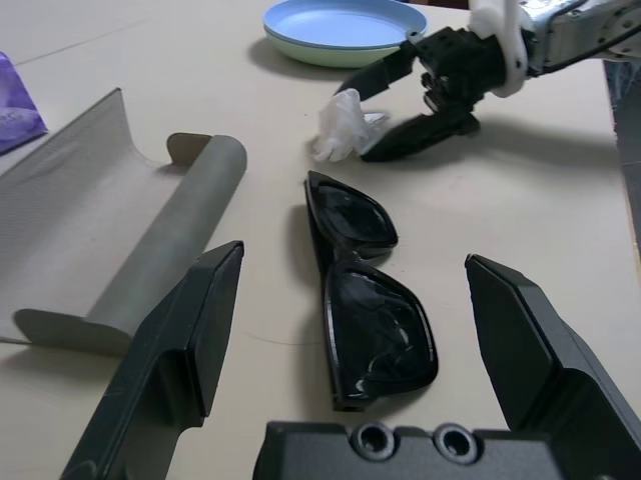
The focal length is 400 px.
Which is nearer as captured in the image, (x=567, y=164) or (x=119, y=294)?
(x=119, y=294)

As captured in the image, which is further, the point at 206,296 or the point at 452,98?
the point at 452,98

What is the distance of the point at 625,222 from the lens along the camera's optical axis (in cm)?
25.0

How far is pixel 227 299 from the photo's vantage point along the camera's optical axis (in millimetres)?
111

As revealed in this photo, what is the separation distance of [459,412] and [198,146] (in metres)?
0.230

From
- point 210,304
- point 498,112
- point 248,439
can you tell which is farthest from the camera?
point 498,112

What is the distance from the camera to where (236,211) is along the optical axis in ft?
0.847

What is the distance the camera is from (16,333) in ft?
0.611

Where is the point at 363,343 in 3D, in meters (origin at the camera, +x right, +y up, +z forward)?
(0.019, -0.043, 0.169)

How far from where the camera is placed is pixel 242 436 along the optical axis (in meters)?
0.157

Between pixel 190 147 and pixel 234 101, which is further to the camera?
pixel 234 101

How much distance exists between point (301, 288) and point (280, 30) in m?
0.395

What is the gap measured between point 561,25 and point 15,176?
0.349 meters

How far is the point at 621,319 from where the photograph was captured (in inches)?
7.85

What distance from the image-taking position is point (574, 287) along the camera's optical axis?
214mm

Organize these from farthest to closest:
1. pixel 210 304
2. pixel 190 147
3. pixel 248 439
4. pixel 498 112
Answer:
pixel 498 112 > pixel 190 147 > pixel 248 439 > pixel 210 304

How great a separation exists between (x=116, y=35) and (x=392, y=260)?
1.651ft

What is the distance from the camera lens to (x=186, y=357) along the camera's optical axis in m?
0.080

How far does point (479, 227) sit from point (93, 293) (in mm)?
227

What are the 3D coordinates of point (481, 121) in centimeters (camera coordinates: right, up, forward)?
(14.3, 10.7, 34.4)

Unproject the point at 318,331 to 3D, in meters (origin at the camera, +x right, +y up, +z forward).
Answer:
(0.000, -0.044, 0.194)

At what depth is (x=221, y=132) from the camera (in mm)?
332

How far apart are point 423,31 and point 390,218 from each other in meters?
0.331
